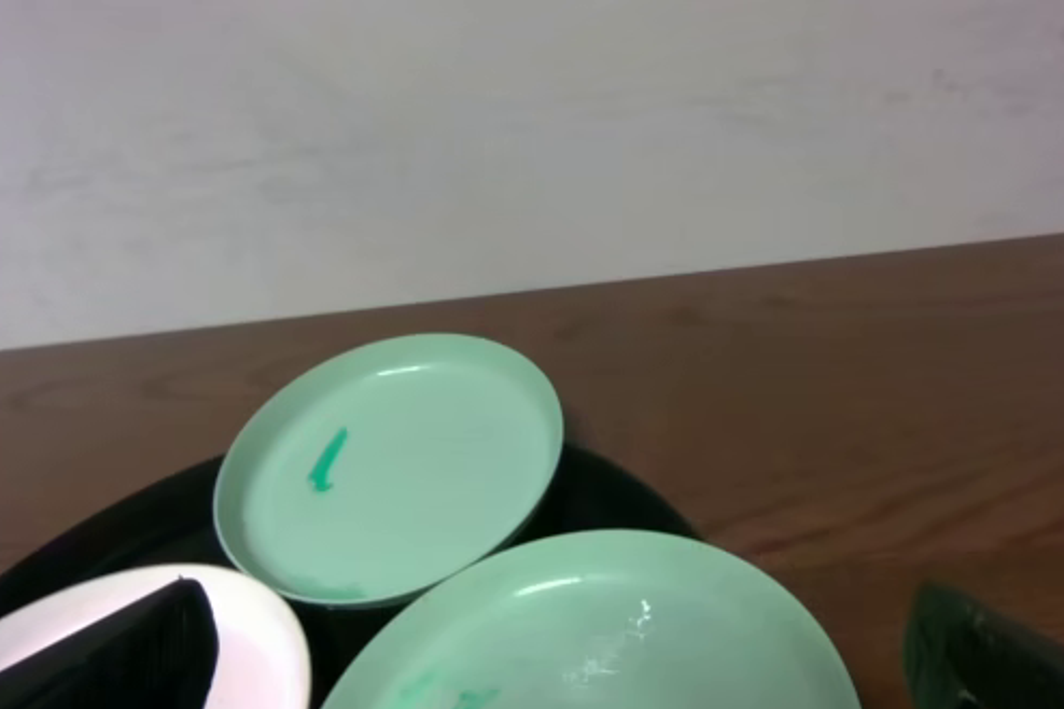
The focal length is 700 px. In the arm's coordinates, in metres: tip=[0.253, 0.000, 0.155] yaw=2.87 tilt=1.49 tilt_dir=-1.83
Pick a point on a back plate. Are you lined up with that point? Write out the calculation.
Back plate: pixel (393, 466)
Going straight down, the gripper lands: below the image
Gap right in the image ≈ -0.109 m
Gap up in the image ≈ 0.249 m
Image right, in the arm's axes = (cos(yaw), sin(yaw)) = (cos(2.87), sin(2.87)) = (-0.963, 0.268)
Image up, in the arm's axes = (-sin(yaw), cos(yaw)) = (-0.268, -0.963)
Move = gap right × image right + gap up × image up = -0.109 × (-0.963, 0.268) + 0.249 × (-0.268, -0.963) = (0.038, -0.269) m
New position = tip + move = (0.253, 0.000) + (0.038, -0.269) = (0.291, -0.269) m
Length of the move = √(0.038² + (-0.269)²) = 0.272 m
Lined up (within 0.02 m)? 0.272 ≥ 0.02, so no
